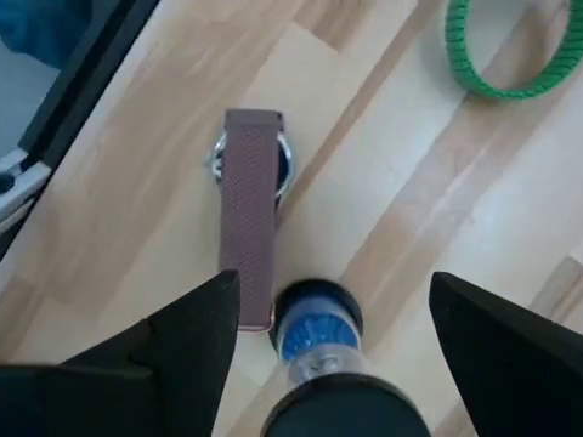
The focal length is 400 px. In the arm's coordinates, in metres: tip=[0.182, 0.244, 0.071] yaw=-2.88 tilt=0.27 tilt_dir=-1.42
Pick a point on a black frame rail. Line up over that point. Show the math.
Black frame rail: pixel (68, 121)
Where the gripper would land: (315, 242)
Gap right in the image ≈ -0.116 m
Gap up in the image ≈ 0.057 m
Image right, in the arm's axes = (cos(yaw), sin(yaw)) = (cos(-2.88), sin(-2.88)) = (-0.966, -0.259)
Image up, in the arm's axes = (-sin(yaw), cos(yaw)) = (0.259, -0.966)
Move = gap right × image right + gap up × image up = -0.116 × (-0.966, -0.259) + 0.057 × (0.259, -0.966) = (0.127, -0.025) m
Target = tip + move = (0.182, 0.244) + (0.127, -0.025) = (0.309, 0.219) m
Length of the move = √(0.127² + (-0.025)²) = 0.129 m
Lined up already (within 0.02 m)? 0.129 ≥ 0.02, so no
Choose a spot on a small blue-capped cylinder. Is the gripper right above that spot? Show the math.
Small blue-capped cylinder: pixel (317, 327)
Where the gripper would land: (315, 242)
Gap right in the image ≈ -0.003 m
Gap up in the image ≈ -0.027 m
Image right, in the arm's axes = (cos(yaw), sin(yaw)) = (cos(-2.88), sin(-2.88)) = (-0.966, -0.259)
Image up, in the arm's axes = (-sin(yaw), cos(yaw)) = (0.259, -0.966)
Move = gap right × image right + gap up × image up = -0.003 × (-0.966, -0.259) + (-0.027) × (0.259, -0.966) = (-0.004, 0.027) m
Target = tip + move = (0.182, 0.244) + (-0.004, 0.027) = (0.178, 0.271) m
Length of the move = √((-0.004)² + 0.027²) = 0.027 m
Lined up (within 0.02 m)? 0.027 ≥ 0.02, so no
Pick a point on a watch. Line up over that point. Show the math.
Watch: pixel (250, 208)
Where the gripper would land: (315, 242)
Gap right in the image ≈ -0.029 m
Gap up in the image ≈ 0.018 m
Image right, in the arm's axes = (cos(yaw), sin(yaw)) = (cos(-2.88), sin(-2.88)) = (-0.966, -0.259)
Image up, in the arm's axes = (-sin(yaw), cos(yaw)) = (0.259, -0.966)
Move = gap right × image right + gap up × image up = -0.029 × (-0.966, -0.259) + 0.018 × (0.259, -0.966) = (0.033, -0.010) m
Target = tip + move = (0.182, 0.244) + (0.033, -0.010) = (0.215, 0.234) m
Length of the move = √(0.033² + (-0.010)²) = 0.034 m
Lined up already (within 0.02 m)? 0.034 ≥ 0.02, so no
